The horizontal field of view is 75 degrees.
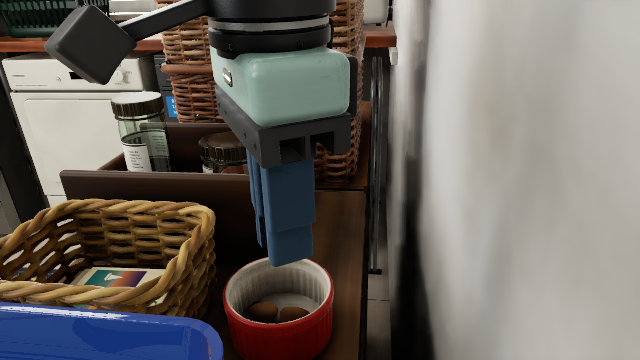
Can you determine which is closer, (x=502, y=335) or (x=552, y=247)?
(x=552, y=247)

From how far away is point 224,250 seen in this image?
17.45 inches

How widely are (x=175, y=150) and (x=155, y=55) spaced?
1229mm

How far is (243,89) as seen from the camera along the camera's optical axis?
0.20 m

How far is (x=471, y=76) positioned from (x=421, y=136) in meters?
0.34

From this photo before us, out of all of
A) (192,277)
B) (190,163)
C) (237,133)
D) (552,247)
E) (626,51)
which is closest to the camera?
(626,51)

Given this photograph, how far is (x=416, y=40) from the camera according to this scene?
0.78 m

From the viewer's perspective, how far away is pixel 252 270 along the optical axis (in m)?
0.38

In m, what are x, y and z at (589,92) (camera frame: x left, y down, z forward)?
(-0.094, -0.030, 0.146)

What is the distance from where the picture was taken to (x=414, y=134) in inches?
30.44

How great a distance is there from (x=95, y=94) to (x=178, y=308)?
166.5 centimetres

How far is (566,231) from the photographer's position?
0.16 m

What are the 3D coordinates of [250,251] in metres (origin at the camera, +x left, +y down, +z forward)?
(0.072, 0.075, 0.440)

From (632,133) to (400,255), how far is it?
0.96 meters

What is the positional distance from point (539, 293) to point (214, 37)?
0.626 ft

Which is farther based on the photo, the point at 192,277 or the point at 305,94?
the point at 192,277

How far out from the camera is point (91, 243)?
1.392ft

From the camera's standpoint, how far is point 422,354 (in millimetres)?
577

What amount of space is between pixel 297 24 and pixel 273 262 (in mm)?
144

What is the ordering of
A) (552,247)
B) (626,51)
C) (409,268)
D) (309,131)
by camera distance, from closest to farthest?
(626,51), (552,247), (309,131), (409,268)

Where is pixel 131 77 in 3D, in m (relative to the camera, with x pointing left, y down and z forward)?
(0.749, -0.407, 1.675)

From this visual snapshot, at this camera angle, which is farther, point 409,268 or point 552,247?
point 409,268

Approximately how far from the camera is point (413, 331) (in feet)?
2.30
